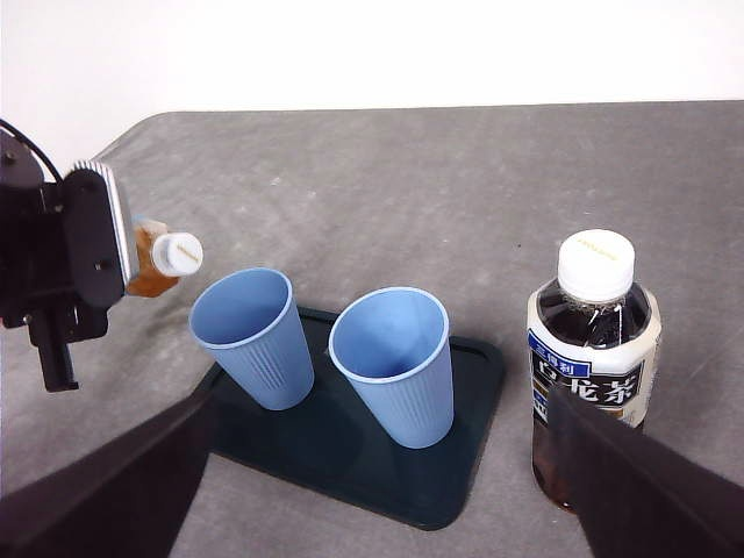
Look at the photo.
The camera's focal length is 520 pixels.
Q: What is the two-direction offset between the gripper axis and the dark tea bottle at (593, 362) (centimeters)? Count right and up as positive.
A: (+9.4, -4.9)
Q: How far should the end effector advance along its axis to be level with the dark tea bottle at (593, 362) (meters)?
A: 0.102
